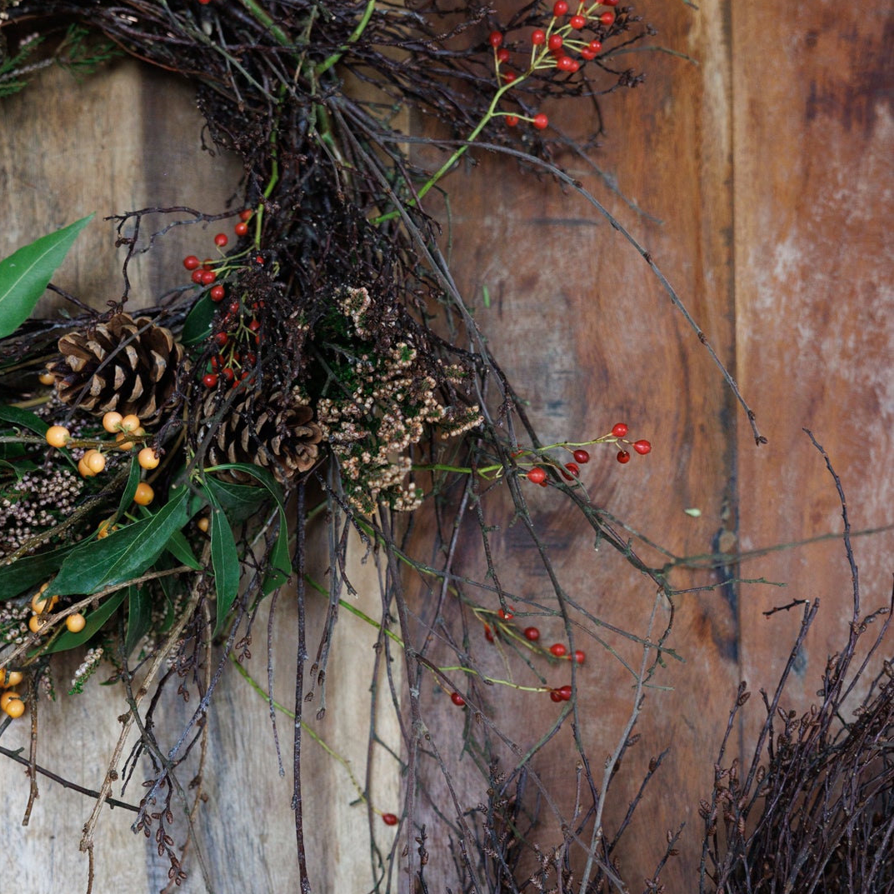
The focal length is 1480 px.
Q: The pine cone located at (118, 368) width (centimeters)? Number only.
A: 5.3
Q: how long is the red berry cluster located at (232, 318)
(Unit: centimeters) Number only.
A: 6.5
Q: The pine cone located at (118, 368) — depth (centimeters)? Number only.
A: 60.7
